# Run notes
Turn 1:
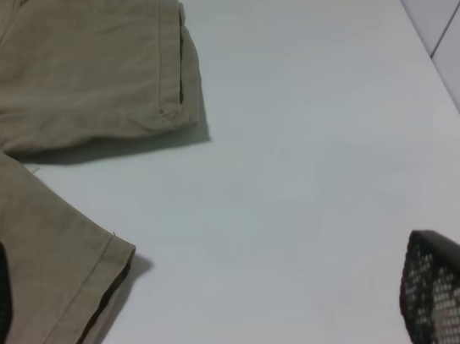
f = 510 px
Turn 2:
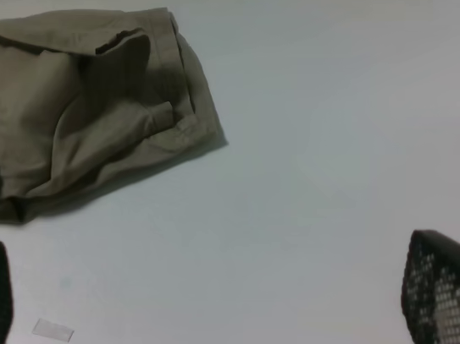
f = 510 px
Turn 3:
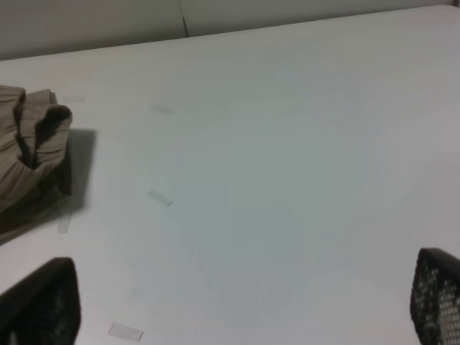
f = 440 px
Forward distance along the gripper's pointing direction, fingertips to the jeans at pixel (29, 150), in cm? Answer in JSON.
{"value_cm": 33.8}

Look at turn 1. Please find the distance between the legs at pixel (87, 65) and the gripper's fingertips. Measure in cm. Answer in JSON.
{"value_cm": 45.0}

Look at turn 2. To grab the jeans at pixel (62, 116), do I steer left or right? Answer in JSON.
{"value": "left"}

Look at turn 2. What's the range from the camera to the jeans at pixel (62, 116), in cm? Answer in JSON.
{"value_cm": 48.5}

